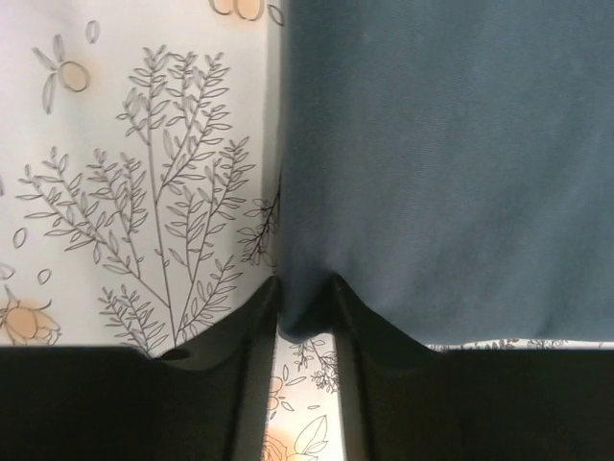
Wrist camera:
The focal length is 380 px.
> Tell me how far into the scene pixel (399, 47) sits, measured from the camera. (Unit: cm) Just the number.
12.2
> what is distance of pixel (409, 94) to the camera
(Unit: cm) Just the number.
12.7
> Tell me the distance from the viewpoint to pixel (68, 124). (Unit: cm) Just the number.
11.9
> Kindly provide the distance between pixel (68, 124) and pixel (409, 94). (Unit: cm) Just the number.
11.1
